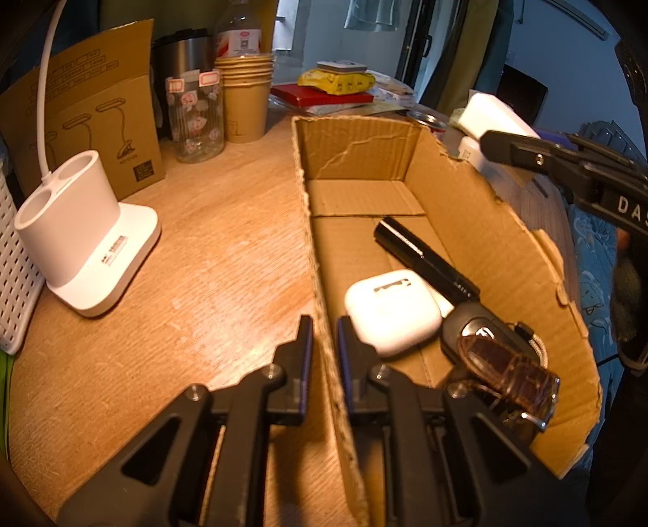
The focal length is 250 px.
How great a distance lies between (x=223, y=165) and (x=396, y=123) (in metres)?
0.18

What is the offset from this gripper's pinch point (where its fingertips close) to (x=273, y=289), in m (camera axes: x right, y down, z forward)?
(-0.030, -0.017, 0.021)

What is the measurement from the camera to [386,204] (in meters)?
0.21

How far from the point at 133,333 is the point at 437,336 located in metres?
0.19

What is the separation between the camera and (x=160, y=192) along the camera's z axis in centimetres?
20.2

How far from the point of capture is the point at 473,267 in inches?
6.13

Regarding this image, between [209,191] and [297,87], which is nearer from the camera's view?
[209,191]

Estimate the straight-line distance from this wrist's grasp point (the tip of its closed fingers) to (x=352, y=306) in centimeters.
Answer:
2.0

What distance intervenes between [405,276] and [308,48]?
247.5 cm

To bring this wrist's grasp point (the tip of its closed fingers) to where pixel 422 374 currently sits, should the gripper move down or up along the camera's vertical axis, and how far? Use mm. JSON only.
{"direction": "down", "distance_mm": 28}

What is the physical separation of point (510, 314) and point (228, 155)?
1.015 ft

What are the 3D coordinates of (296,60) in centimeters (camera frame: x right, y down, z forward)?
(-22.8, -179.4, 167.8)

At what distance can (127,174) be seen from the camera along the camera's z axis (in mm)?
181

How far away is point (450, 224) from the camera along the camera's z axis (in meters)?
0.18

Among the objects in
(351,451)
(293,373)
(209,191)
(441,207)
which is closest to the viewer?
(351,451)

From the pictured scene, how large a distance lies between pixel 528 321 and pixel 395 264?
0.333 feet

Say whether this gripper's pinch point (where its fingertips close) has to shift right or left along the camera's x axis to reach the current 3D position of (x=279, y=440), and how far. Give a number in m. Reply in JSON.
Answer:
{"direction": "left", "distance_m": 0.020}

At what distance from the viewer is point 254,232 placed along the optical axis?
181mm

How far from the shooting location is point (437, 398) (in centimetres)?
6.7

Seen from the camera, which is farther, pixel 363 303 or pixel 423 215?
pixel 423 215

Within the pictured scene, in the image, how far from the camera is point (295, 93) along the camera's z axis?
34.1 centimetres

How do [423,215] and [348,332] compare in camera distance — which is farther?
[423,215]

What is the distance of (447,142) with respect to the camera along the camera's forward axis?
38.0cm

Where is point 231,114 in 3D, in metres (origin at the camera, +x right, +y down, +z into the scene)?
(-0.109, -0.176, 0.248)

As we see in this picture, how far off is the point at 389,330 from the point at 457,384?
5.0 centimetres

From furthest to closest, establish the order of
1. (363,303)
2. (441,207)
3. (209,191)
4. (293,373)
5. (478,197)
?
1. (209,191)
2. (441,207)
3. (478,197)
4. (363,303)
5. (293,373)

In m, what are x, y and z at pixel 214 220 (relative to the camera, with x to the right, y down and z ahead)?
(-0.086, -0.033, 0.185)
